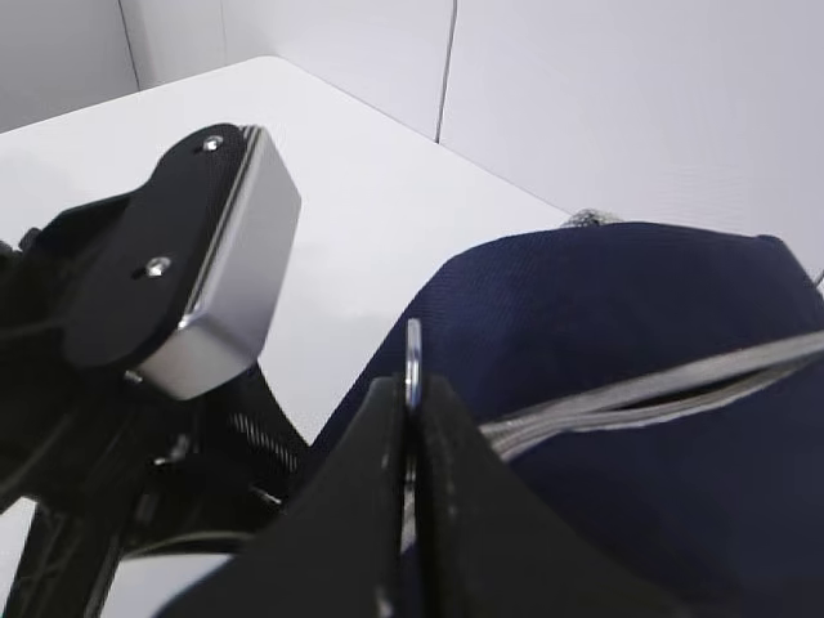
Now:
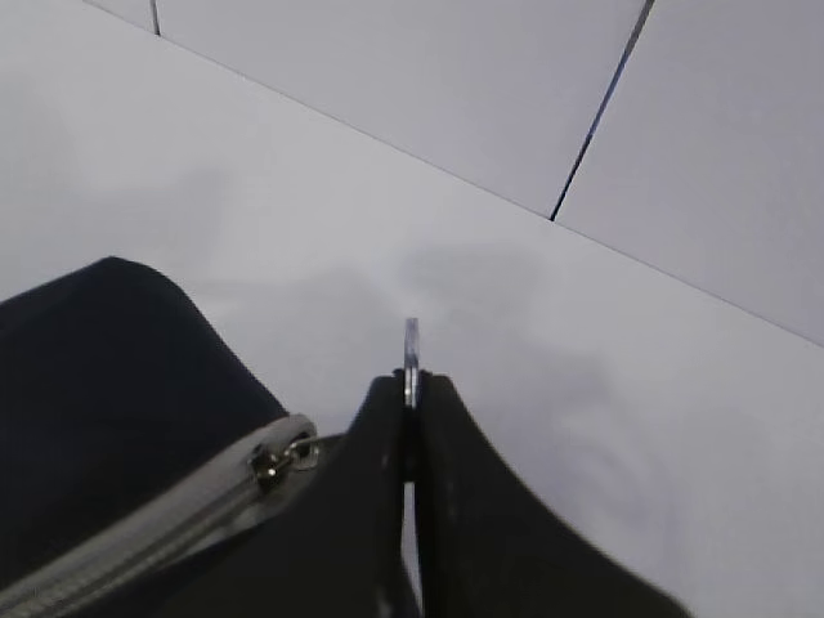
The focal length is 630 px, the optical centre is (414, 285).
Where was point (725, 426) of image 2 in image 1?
out of view
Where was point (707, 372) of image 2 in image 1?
out of view
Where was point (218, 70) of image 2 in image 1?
[497, 179]
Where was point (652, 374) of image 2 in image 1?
out of view
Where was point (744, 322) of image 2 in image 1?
out of view
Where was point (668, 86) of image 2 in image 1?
out of view
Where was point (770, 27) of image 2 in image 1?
out of view
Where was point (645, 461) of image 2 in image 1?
out of view
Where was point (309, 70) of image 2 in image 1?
[581, 185]
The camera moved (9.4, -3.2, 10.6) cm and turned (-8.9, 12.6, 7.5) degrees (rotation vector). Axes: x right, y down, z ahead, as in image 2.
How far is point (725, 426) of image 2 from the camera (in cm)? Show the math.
Match in image 1: out of view, so can't triangulate
Estimated depth ≈ 40.4 cm
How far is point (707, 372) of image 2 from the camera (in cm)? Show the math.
Match in image 1: out of view, so can't triangulate
Estimated depth ≈ 42.9 cm
